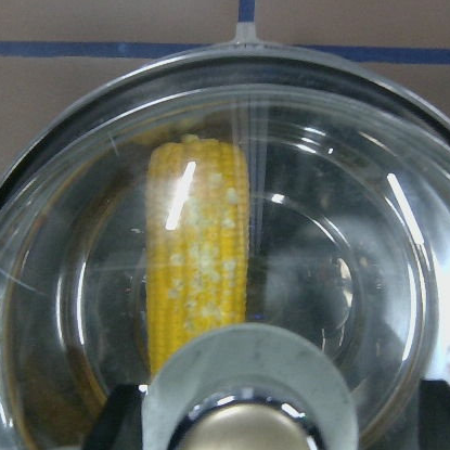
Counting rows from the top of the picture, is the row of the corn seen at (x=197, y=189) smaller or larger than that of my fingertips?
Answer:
smaller
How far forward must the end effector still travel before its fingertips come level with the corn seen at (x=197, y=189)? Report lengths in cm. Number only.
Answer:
7.6
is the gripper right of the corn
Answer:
yes
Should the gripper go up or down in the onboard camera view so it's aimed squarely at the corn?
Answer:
up
